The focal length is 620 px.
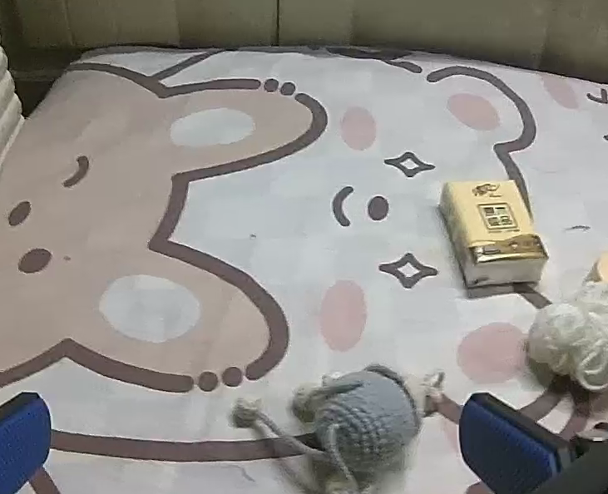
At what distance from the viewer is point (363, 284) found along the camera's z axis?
401mm

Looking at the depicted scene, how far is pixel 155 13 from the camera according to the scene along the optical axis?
561 mm

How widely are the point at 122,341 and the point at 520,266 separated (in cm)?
25.7

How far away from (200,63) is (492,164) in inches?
10.67

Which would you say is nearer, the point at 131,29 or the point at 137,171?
the point at 137,171

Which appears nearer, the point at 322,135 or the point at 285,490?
the point at 285,490

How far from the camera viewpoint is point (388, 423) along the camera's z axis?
293 millimetres

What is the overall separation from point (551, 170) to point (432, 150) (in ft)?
0.331

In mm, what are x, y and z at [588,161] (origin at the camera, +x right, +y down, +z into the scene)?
(246, -73, 497)

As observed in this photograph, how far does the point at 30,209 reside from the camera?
1.431 feet

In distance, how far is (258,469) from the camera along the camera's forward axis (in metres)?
0.320

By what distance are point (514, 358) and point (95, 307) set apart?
0.871 feet

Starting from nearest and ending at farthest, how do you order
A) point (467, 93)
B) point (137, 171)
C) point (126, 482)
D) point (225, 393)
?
1. point (126, 482)
2. point (225, 393)
3. point (137, 171)
4. point (467, 93)

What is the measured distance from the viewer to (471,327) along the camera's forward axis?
384mm

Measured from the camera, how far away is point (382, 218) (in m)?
0.438

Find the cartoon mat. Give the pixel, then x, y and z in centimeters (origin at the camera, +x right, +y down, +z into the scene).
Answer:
(172, 180), at (-9.7, -5.0, 45.5)

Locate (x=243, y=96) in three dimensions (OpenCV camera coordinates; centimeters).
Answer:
(-5.0, -12.7, 51.8)

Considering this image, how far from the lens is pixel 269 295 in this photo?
0.393 m
